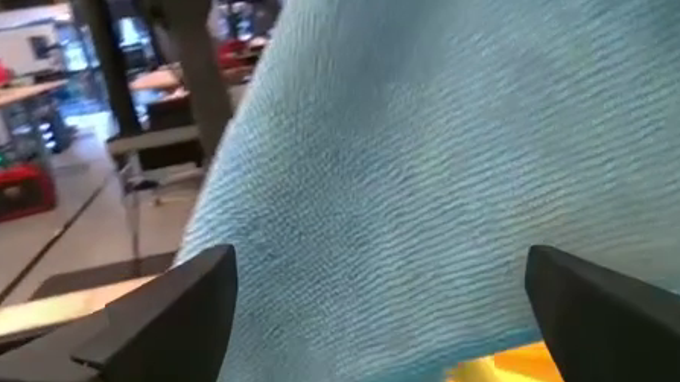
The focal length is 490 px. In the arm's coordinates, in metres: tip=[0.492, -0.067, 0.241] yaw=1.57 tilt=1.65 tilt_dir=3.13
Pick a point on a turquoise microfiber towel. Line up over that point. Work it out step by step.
Turquoise microfiber towel: pixel (530, 87)
Going straight down, the gripper lands at: (395, 333)
Error right in the image ~ 0.041 m
Error up in the image ~ 0.017 m
Image right, in the arm's axes = (cos(yaw), sin(yaw)) = (cos(1.57), sin(1.57)) = (0.001, 1.000)
Image up, in the arm's axes = (-sin(yaw), cos(yaw)) = (-1.000, 0.001)
Move = error right * image right + error up * image up = 0.041 * (0.001, 1.000) + 0.017 * (-1.000, 0.001) = (-0.017, 0.041) m
Goal = tip + move = (0.492, -0.067) + (-0.017, 0.041) = (0.475, -0.026) m
Distance to move = sqrt((-0.017)**2 + 0.041**2) = 0.044 m
Lined up before moving (within 0.02 m)? 0.044 >= 0.02, so no
